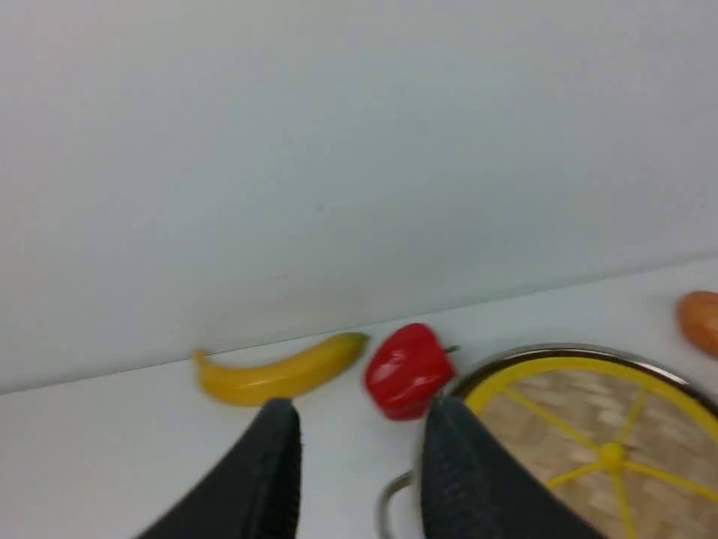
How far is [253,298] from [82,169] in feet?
0.700

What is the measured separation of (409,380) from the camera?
0.614 m

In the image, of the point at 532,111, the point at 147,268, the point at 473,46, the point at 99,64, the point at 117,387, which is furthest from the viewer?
the point at 117,387

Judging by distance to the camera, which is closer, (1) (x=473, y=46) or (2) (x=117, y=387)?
(1) (x=473, y=46)

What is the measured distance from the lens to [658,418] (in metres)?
0.518

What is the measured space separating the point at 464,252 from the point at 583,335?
0.155 metres

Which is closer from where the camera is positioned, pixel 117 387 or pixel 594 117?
pixel 594 117

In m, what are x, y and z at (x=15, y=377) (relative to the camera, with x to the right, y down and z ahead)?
(-0.360, 0.114, 0.706)

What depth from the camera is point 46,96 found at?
1.634 ft

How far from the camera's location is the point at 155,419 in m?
0.671

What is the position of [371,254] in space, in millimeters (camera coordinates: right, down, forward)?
(12, -15, 675)

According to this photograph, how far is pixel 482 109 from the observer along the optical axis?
22.71 inches

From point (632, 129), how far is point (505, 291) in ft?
0.713

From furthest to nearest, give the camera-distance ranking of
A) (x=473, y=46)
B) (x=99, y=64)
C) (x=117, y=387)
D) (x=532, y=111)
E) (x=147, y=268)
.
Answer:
(x=117, y=387) > (x=147, y=268) > (x=532, y=111) > (x=473, y=46) > (x=99, y=64)

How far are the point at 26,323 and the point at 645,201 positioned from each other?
627mm

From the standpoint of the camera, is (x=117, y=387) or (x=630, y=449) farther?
(x=117, y=387)

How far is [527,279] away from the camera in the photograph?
0.746 meters

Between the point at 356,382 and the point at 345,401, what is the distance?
25 millimetres

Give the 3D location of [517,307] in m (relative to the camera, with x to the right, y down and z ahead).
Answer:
(0.175, 0.042, 0.749)

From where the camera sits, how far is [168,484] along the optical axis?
2.029ft

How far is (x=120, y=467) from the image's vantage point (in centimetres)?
63.7

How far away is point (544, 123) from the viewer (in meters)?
0.601

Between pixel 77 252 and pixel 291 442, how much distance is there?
564 mm
